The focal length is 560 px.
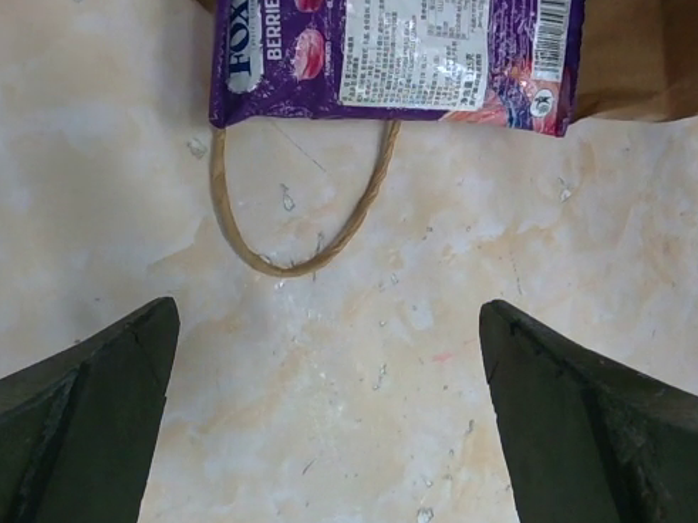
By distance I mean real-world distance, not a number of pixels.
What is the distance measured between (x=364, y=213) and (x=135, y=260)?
9.0 cm

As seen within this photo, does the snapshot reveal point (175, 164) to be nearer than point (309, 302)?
Yes

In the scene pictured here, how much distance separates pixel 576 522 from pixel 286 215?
5.73 inches

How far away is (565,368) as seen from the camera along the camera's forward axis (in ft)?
0.322

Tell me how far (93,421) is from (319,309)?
125 mm

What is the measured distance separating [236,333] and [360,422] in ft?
0.210

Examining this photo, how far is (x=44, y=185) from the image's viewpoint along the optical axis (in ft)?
0.561

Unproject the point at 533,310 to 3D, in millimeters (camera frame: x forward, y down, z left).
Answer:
(274, 24, -89)

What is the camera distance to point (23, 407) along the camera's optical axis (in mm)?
78

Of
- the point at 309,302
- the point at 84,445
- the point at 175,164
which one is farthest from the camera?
the point at 309,302

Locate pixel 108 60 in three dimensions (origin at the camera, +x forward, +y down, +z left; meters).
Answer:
(0.181, -0.068, 0.081)

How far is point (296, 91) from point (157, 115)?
4.9 centimetres

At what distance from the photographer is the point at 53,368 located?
9.5cm

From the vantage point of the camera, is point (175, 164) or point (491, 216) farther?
point (491, 216)

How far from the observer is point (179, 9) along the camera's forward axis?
0.635 feet

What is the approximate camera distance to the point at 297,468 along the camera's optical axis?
0.210m

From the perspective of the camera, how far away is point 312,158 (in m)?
0.217

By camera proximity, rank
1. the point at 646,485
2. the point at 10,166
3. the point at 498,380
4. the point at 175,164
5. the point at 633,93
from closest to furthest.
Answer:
the point at 646,485
the point at 498,380
the point at 10,166
the point at 175,164
the point at 633,93

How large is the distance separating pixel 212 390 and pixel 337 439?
5.5cm

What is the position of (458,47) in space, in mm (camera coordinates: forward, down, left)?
(207, -80, -41)

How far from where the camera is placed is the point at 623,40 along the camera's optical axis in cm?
25.1

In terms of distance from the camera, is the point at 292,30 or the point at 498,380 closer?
the point at 498,380

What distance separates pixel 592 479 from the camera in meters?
0.088
